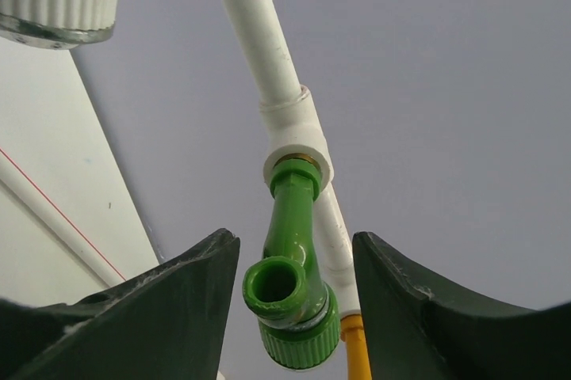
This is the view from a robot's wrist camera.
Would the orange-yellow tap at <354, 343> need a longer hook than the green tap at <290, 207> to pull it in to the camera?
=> yes
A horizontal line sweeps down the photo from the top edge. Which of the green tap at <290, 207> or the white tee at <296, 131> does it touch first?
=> the white tee
